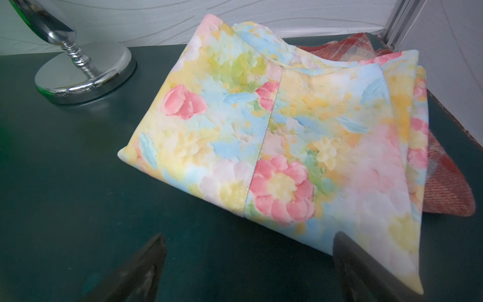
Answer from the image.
[request] For alignment with the pale floral skirt located at column 287, row 125, how should the TCP move across and up or down in its own frame (centimetres)? Digits only. Use signs: + is right and down.
[reply] [4.2, -3.4]
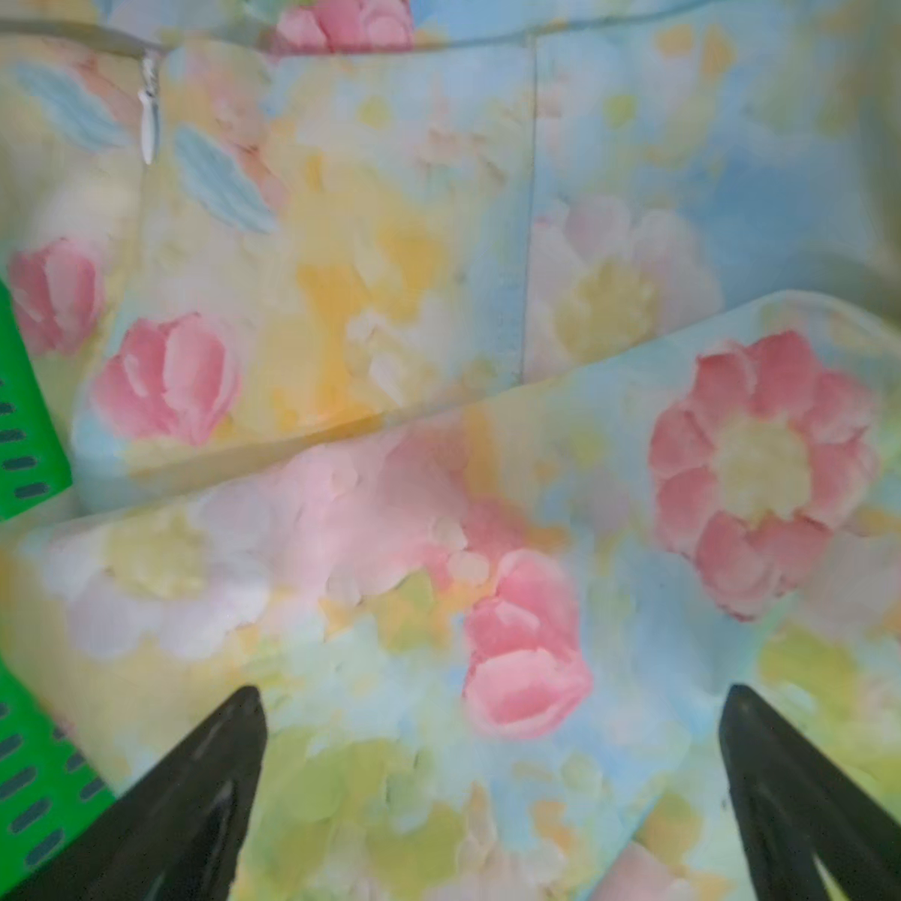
[request] For alignment with the floral skirt, how should the TCP move across and up or down in its own frame (centimetres)? Digits only. Use signs: + is right and down.
[reply] [-2.5, -4.6]
